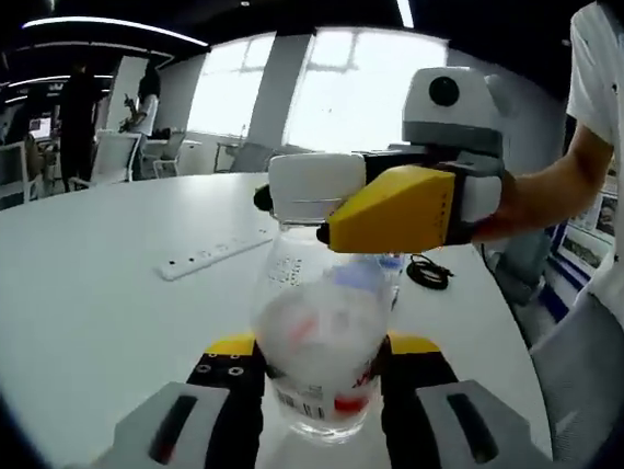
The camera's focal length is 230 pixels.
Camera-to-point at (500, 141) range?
0.11 m
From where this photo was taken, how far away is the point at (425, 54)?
1.80 m
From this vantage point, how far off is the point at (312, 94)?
2.56 m
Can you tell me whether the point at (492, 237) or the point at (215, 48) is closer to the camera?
the point at (492, 237)
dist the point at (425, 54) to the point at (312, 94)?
1.52 m
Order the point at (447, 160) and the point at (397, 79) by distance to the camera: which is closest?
the point at (447, 160)
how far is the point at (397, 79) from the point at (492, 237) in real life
2.70 m
